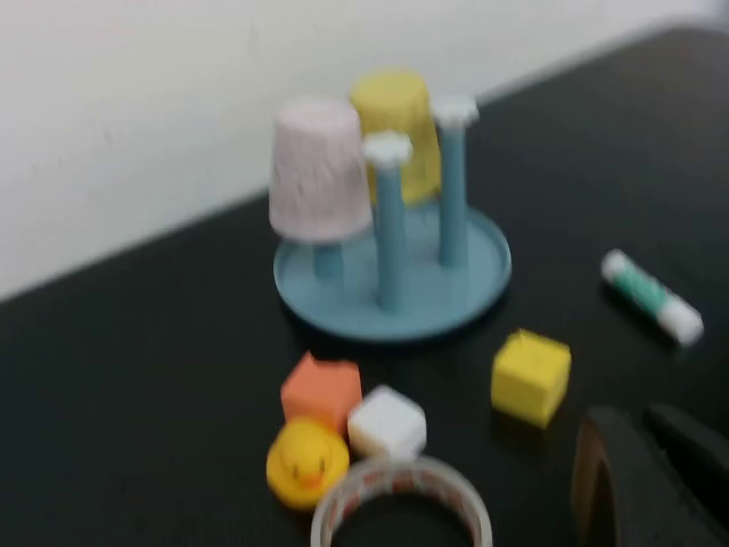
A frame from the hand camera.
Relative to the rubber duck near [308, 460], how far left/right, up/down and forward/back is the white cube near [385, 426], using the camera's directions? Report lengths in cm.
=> right by 4.3 centimetres / up by 1.5 centimetres / forward by 1.7 centimetres
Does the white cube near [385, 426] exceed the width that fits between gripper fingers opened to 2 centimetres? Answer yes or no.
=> yes
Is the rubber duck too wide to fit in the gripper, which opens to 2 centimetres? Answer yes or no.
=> yes
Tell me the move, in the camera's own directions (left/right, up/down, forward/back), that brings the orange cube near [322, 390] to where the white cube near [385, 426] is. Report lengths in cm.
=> right by 3.7 centimetres / down by 1.8 centimetres / back by 1.8 centimetres
